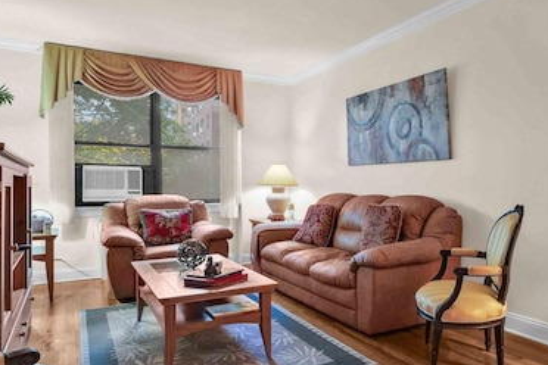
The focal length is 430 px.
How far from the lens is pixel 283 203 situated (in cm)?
548

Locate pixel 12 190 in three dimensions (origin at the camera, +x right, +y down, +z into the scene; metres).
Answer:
(-1.42, 0.05, 2.67)

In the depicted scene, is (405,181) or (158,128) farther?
(158,128)

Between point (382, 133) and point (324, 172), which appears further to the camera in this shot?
point (324, 172)

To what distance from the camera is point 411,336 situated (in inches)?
115

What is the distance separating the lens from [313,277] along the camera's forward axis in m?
3.46

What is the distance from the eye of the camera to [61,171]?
4.96 meters

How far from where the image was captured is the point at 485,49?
3.09 metres

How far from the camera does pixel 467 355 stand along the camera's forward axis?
2.55 metres

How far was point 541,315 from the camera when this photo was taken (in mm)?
2675

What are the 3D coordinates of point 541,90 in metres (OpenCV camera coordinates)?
(1.81, -0.63, 2.68)

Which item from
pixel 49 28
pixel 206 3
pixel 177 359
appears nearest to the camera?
pixel 177 359

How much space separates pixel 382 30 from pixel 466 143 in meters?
1.47

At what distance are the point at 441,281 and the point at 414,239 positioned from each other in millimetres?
683

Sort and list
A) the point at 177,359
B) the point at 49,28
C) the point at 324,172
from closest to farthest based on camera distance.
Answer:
the point at 177,359, the point at 49,28, the point at 324,172

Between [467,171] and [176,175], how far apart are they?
12.1 ft

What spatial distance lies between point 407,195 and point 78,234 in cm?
359

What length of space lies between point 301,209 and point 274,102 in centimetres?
154

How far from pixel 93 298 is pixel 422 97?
139 inches

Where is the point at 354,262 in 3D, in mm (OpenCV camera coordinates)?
(579, 567, 2987)

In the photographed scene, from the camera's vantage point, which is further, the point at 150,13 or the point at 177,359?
the point at 150,13

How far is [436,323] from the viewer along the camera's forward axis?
2.28m

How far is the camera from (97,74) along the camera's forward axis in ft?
16.5
